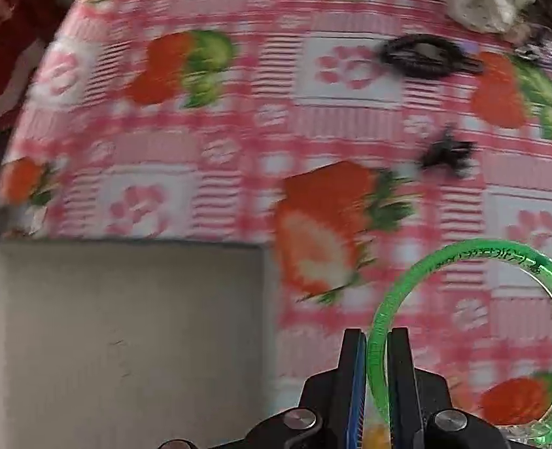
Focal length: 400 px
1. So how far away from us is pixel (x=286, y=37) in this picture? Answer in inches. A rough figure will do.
Pixel (x=286, y=37) is at a depth of 11 inches.
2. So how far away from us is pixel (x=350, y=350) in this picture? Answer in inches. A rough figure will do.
Pixel (x=350, y=350) is at a depth of 4 inches.
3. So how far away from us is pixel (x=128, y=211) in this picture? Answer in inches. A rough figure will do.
Pixel (x=128, y=211) is at a depth of 10 inches.
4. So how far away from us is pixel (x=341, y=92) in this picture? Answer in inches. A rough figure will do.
Pixel (x=341, y=92) is at a depth of 10 inches.
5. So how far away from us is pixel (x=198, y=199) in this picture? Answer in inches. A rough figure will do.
Pixel (x=198, y=199) is at a depth of 10 inches.
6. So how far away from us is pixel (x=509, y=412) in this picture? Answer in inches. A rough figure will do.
Pixel (x=509, y=412) is at a depth of 7 inches.
